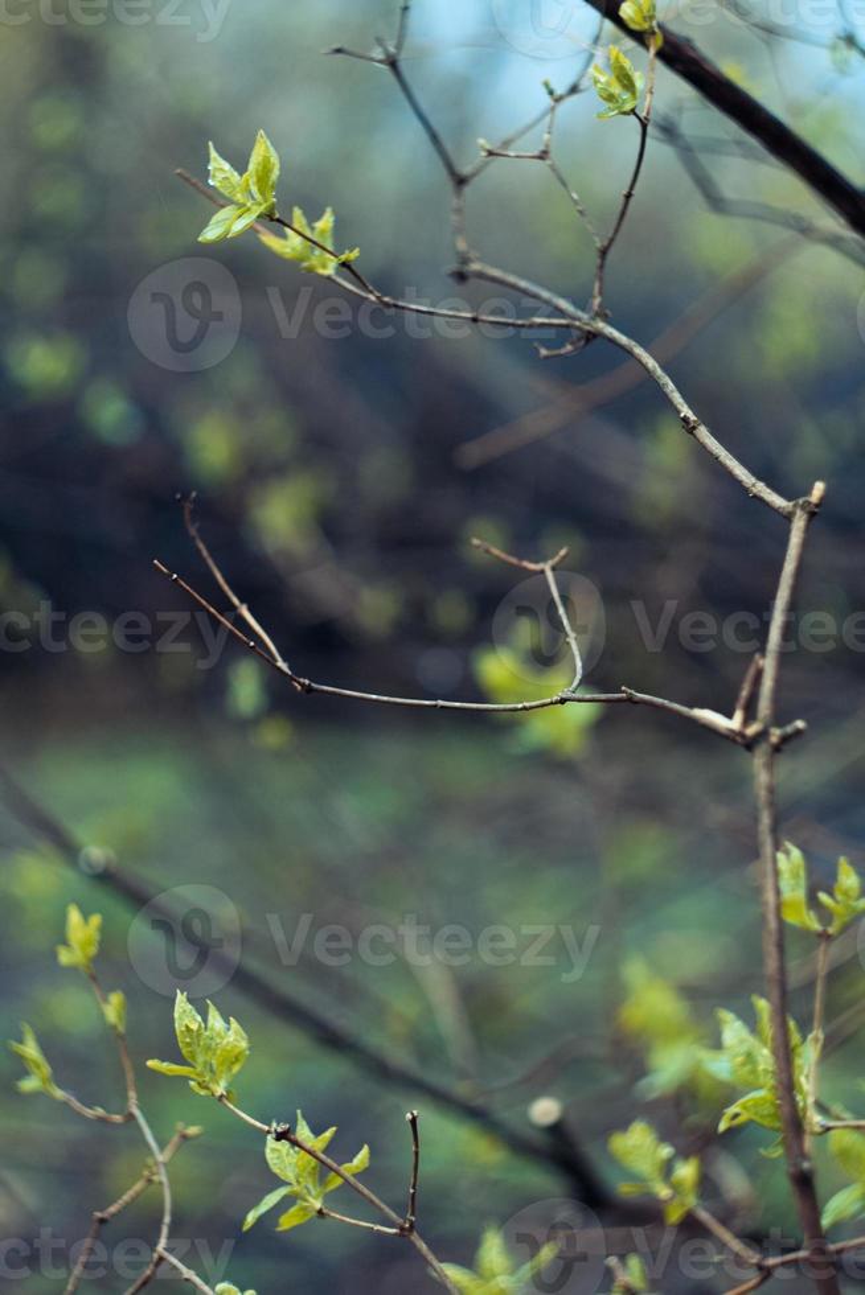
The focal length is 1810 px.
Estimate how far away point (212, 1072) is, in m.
0.511
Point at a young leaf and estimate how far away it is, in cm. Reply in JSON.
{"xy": [302, 1176], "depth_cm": 50.7}
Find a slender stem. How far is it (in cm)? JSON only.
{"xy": [414, 1172], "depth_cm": 49.6}
